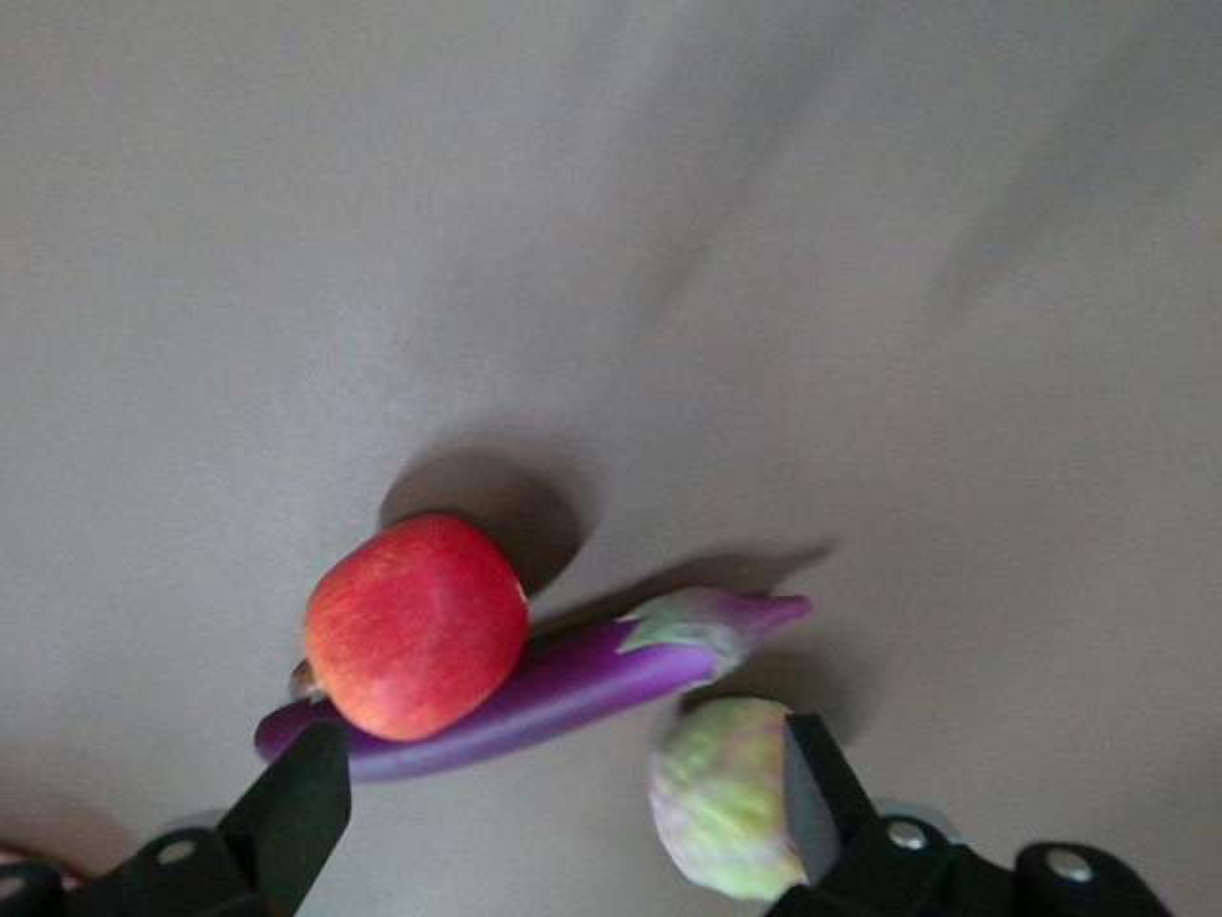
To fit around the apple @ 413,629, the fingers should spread 70 mm.
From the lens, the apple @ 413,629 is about 226 mm away.
